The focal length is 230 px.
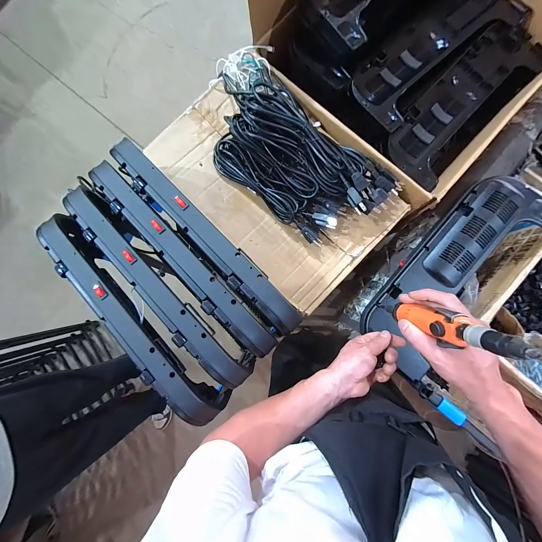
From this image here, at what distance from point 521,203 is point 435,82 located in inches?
13.52

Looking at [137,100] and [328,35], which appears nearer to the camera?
[328,35]

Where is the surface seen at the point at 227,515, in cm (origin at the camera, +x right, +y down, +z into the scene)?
(-4.0, 22.7, 21.4)

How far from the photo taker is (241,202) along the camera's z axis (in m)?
0.54

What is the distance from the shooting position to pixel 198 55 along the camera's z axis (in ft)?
5.06

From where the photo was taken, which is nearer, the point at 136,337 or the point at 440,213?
the point at 136,337

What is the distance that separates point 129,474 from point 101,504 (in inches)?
8.89

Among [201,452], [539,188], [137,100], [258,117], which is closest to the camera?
[201,452]

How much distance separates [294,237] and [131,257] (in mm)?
327

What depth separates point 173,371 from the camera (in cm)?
36.6

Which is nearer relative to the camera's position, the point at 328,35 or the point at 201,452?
the point at 201,452

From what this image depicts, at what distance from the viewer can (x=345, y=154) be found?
1.503ft

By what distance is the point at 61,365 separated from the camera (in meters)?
1.52

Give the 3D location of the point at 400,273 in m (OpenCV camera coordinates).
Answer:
(0.285, 0.005, 0.507)

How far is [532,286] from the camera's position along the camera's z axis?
2.155 feet

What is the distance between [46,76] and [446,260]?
8.228ft

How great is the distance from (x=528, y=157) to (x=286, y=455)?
2.795 ft

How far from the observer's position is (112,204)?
39.4 cm

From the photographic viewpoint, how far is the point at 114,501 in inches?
54.68

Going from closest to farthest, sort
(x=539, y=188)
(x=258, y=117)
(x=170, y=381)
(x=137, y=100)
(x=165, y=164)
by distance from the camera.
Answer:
1. (x=170, y=381)
2. (x=258, y=117)
3. (x=165, y=164)
4. (x=539, y=188)
5. (x=137, y=100)

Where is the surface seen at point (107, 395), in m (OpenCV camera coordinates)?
(-0.943, 0.714, 1.330)

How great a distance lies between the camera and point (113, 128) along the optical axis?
60.25 inches

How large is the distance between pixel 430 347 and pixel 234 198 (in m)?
0.47
